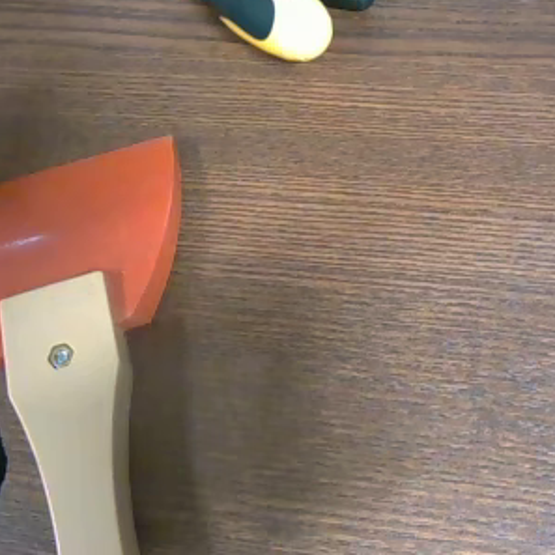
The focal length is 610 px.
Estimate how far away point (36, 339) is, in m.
0.182
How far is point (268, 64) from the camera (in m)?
0.252
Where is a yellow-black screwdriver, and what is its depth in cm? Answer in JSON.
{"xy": [270, 10], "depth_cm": 22.8}
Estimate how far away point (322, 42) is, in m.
0.232
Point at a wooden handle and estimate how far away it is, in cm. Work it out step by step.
Position in the image: (70, 397)
Edges: (24, 422), (128, 412)
Apparent size = √((128 − 24)² + (422 − 412)²) = 104 px
Real size ≈ 2.9 cm
Depth = focal length × real size / apparent size = 610 × 2.9 / 104 = 17.0 cm
